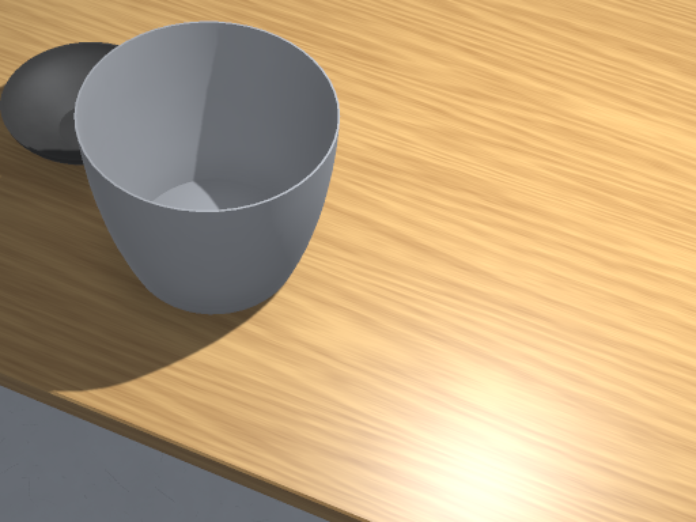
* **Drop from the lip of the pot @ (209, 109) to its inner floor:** 17.1 centimeters
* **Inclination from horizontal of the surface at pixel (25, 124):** 38 degrees
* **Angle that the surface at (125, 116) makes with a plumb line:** 6 degrees
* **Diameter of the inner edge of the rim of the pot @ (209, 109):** 20.0 centimeters
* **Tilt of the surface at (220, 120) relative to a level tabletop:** 80 degrees
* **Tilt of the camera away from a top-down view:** 36 degrees
